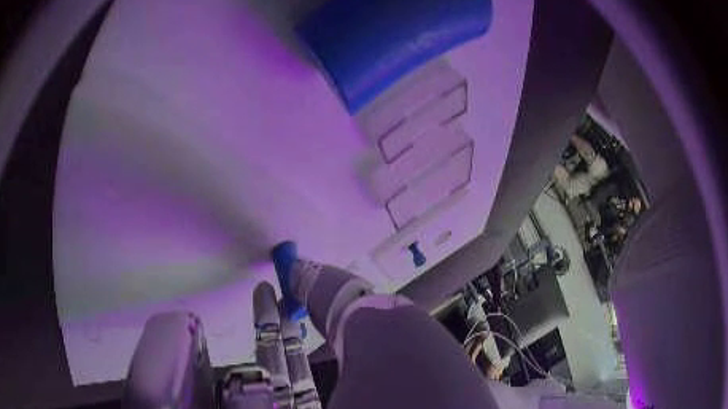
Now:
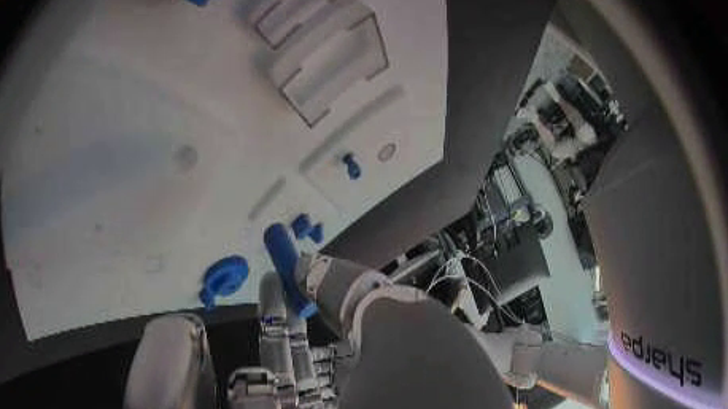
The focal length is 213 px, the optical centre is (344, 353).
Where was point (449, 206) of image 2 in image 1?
[479, 265]
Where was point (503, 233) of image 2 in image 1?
[523, 276]
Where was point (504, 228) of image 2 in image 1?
[524, 271]
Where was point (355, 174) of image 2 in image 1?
[420, 263]
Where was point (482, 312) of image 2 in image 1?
[503, 356]
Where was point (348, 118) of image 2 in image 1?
[422, 216]
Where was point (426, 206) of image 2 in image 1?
[461, 268]
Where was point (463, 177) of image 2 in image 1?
[496, 242]
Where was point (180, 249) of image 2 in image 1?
[250, 318]
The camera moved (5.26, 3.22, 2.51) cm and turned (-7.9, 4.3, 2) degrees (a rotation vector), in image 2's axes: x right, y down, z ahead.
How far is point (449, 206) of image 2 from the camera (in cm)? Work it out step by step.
In image 1: (479, 265)
Lens distortion: too large to triangulate
Depth by eye ≈ 45.7 cm
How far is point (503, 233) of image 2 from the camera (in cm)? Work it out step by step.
In image 1: (523, 276)
Lens distortion: too large to triangulate
Depth by eye ≈ 118.9 cm
